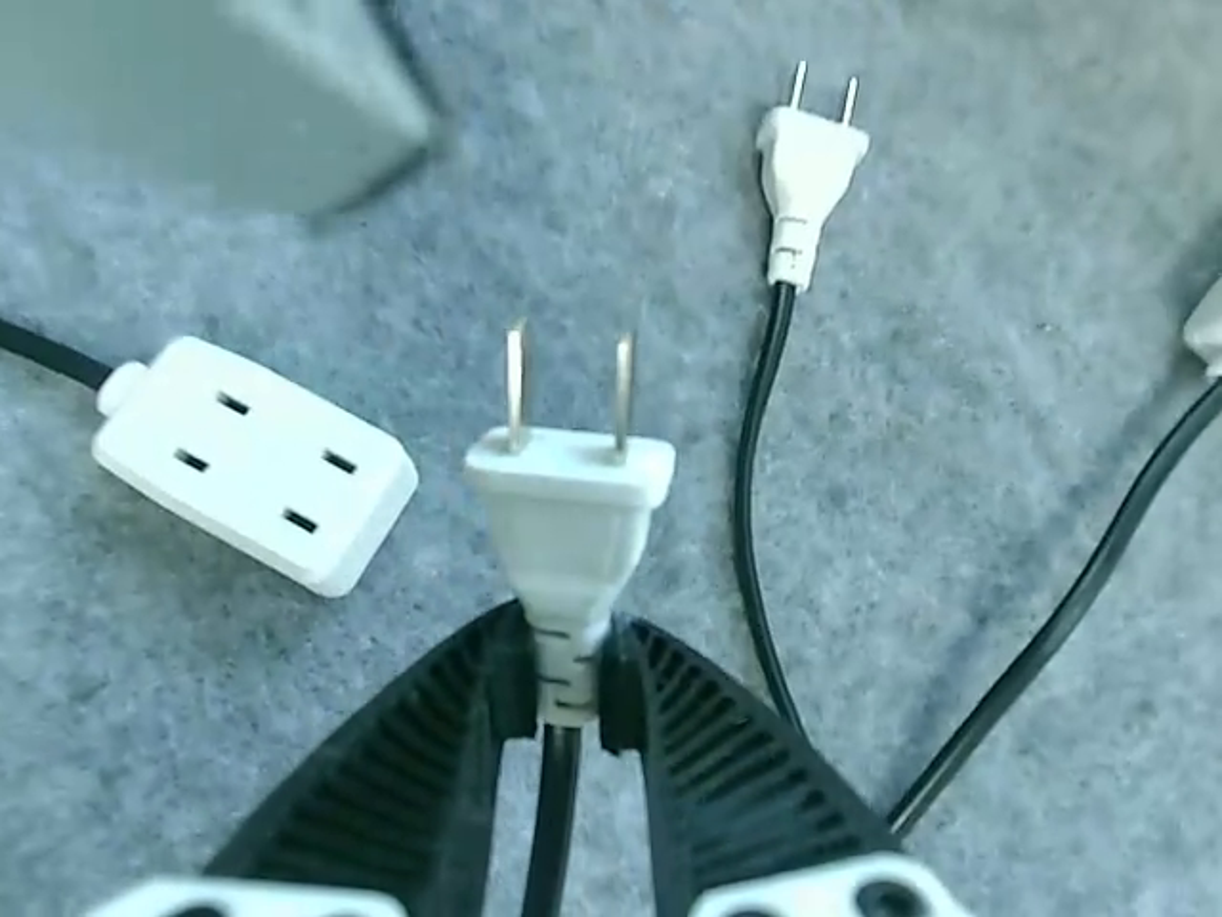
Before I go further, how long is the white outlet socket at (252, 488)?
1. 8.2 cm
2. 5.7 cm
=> 2. 5.7 cm
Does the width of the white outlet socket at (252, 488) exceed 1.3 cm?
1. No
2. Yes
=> 2. Yes
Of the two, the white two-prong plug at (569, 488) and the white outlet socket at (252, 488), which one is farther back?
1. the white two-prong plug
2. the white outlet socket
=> 2. the white outlet socket
